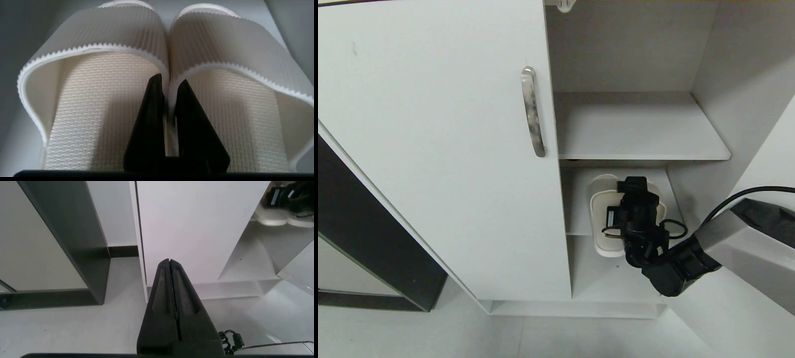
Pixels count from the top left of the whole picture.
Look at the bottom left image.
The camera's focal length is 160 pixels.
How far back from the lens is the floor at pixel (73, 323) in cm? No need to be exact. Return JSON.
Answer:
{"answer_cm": 65}
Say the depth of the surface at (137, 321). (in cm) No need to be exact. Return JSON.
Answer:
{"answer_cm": 65}
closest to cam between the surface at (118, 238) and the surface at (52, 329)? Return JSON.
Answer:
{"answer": "surface at (52, 329)"}
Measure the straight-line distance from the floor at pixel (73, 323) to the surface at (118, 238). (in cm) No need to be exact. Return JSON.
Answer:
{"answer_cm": 42}
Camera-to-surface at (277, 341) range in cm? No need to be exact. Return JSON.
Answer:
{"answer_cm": 60}
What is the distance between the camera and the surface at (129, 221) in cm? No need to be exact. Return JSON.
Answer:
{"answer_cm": 70}
